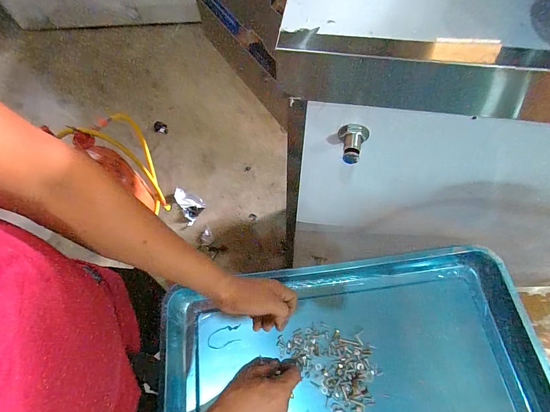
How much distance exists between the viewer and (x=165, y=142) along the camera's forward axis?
1.785 m

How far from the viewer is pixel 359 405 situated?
1.582 ft

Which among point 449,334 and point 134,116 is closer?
point 449,334

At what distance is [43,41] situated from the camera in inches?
84.36

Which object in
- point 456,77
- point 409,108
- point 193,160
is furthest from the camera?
point 193,160

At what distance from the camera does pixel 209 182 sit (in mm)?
1614

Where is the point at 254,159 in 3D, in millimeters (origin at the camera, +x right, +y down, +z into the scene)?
(-113, -255, 1680)

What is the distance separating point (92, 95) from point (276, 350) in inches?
82.62

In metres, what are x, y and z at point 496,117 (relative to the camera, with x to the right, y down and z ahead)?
(0.220, -0.087, 0.301)

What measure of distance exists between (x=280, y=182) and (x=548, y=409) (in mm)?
1251

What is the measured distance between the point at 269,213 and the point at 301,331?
979 mm

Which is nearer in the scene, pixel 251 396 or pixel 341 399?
pixel 251 396

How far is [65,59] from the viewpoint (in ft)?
6.638

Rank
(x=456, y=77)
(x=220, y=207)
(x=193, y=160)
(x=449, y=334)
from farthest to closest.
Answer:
(x=193, y=160) > (x=220, y=207) > (x=449, y=334) > (x=456, y=77)

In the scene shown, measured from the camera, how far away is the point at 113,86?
1.945m

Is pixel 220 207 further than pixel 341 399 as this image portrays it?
Yes

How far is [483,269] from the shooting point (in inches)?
21.15

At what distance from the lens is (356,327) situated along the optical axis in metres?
0.532

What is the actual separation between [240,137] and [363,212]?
133.4cm

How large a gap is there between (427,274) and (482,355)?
154mm

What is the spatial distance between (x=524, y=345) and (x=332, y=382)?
322 millimetres

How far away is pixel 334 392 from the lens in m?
0.491

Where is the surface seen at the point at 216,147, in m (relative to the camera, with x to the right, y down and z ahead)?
(-0.339, -0.342, 1.767)
